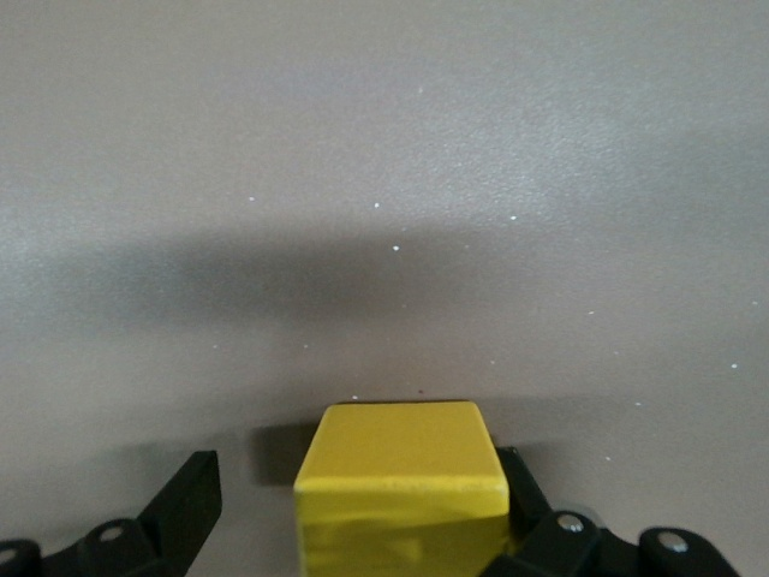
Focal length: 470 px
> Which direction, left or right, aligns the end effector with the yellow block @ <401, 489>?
right
